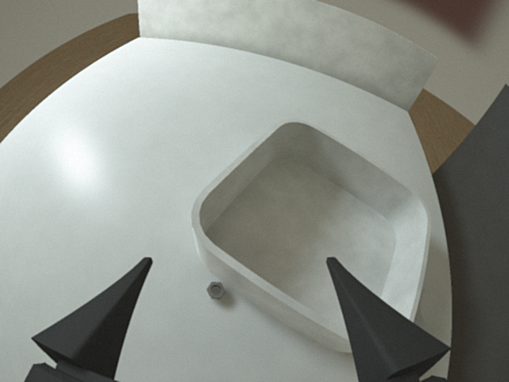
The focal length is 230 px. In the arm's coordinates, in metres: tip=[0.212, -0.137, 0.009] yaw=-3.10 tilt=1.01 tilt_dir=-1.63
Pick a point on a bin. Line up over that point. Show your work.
Bin: pixel (308, 221)
Going straight down, the gripper lands at: (228, 291)
Gap right in the picture ~ 0.093 m
Gap up in the picture ~ 0.083 m
Picture right, in the arm's axes = (cos(yaw), sin(yaw)) = (cos(-3.10), sin(-3.10)) = (-0.999, -0.042)
Picture up, in the arm's axes = (-sin(yaw), cos(yaw)) = (0.042, -0.999)
Move = gap right * picture right + gap up * picture up = 0.093 * (-0.999, -0.042) + 0.083 * (0.042, -0.999) = (-0.089, -0.087) m
Goal = tip + move = (0.212, -0.137) + (-0.089, -0.087) = (0.123, -0.224) m
Length of the move = sqrt((-0.089)**2 + (-0.087)**2) = 0.124 m
Lined up already (within 0.02 m)? 0.124 >= 0.02, so no
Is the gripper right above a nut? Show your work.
Nut: pixel (219, 286)
Going straight down, the gripper lands at: (228, 291)
Gap right in the picture ~ -0.009 m
Gap up in the picture ~ 0.003 m
Picture right, in the arm's axes = (cos(yaw), sin(yaw)) = (cos(-3.10), sin(-3.10)) = (-0.999, -0.042)
Picture up, in the arm's axes = (-sin(yaw), cos(yaw)) = (0.042, -0.999)
Move = gap right * picture right + gap up * picture up = -0.009 * (-0.999, -0.042) + 0.003 * (0.042, -0.999) = (0.009, -0.003) m
Goal = tip + move = (0.212, -0.137) + (0.009, -0.003) = (0.221, -0.140) m
Length of the move = sqrt(0.009**2 + (-0.003)**2) = 0.009 m
Lined up (within 0.02 m)? 0.009 < 0.02, so yes
